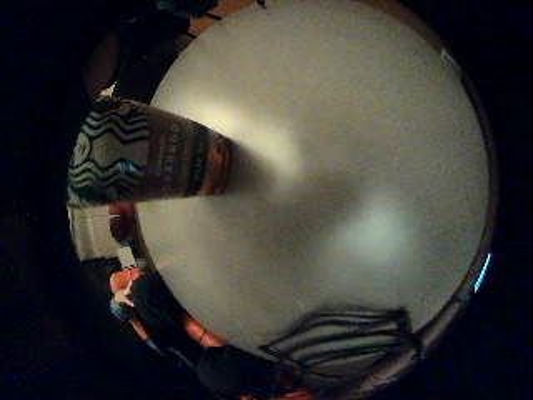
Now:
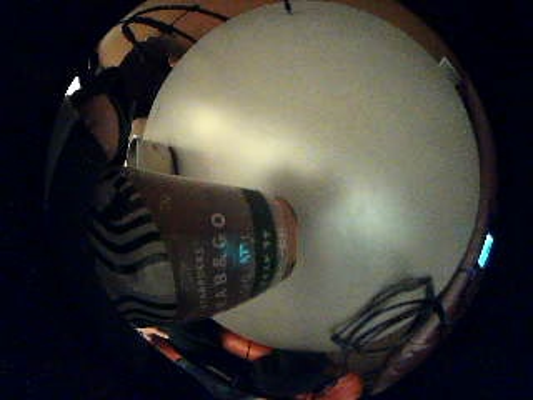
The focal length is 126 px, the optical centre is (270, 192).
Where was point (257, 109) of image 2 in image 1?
[197, 94]
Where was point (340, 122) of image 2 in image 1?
[255, 81]
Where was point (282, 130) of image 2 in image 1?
[208, 107]
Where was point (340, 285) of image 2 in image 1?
[275, 282]
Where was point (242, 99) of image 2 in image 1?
[191, 89]
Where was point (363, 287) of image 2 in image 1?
[309, 293]
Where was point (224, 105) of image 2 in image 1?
[181, 98]
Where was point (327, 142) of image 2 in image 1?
[240, 105]
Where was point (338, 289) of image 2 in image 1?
[274, 286]
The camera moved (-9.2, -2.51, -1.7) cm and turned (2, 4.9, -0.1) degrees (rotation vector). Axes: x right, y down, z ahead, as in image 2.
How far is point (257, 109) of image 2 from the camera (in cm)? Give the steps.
Match in image 1: (197, 94)
Lens distortion: too large to triangulate
Estimated depth ≈ 13.8 cm
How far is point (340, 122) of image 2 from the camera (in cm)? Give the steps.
Match in image 1: (255, 81)
Lens distortion: too large to triangulate
Estimated depth ≈ 10.6 cm
